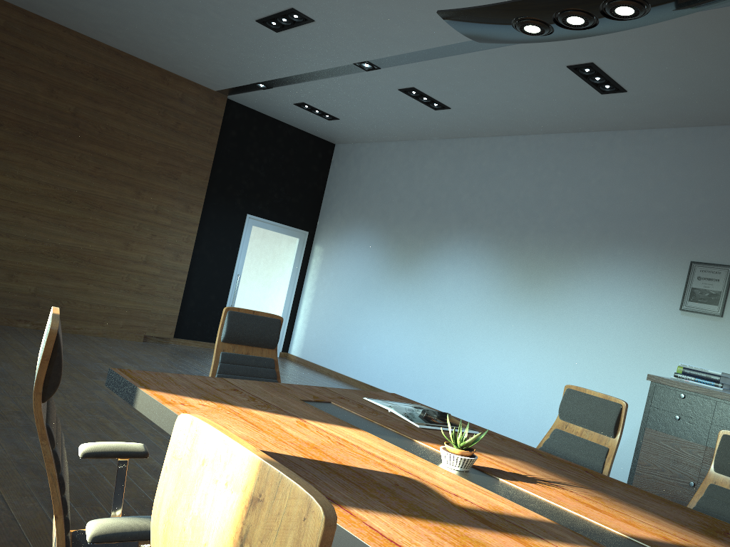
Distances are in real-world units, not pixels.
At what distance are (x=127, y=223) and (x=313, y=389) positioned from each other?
20.0ft

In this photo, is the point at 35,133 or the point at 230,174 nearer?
the point at 35,133

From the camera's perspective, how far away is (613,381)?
6474 mm

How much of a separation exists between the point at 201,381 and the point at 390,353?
20.0 feet

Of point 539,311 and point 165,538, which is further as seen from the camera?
point 539,311

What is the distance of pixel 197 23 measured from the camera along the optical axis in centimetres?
655

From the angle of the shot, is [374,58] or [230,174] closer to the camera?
[374,58]

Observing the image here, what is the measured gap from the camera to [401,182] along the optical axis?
930 cm

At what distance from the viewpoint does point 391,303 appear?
9.05 metres

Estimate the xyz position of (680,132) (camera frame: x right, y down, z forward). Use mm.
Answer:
(3185, -1716, 6377)

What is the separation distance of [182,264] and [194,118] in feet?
6.79

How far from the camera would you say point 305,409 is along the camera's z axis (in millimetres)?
2814

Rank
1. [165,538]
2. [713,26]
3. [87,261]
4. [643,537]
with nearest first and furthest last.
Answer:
[165,538] → [643,537] → [713,26] → [87,261]

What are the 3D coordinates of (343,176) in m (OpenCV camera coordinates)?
(-0.34, -2.06, 10.33)

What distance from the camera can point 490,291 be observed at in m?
7.80

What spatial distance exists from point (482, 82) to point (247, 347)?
4.12 metres

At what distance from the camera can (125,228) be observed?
851 centimetres

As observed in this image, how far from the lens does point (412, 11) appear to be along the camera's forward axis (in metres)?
5.20

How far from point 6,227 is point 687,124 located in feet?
25.2

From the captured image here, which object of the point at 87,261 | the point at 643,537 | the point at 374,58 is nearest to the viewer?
the point at 643,537

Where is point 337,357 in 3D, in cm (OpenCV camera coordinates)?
(-42, 84, 973)

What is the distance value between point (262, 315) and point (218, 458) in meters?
2.86

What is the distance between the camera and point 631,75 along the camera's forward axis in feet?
17.9
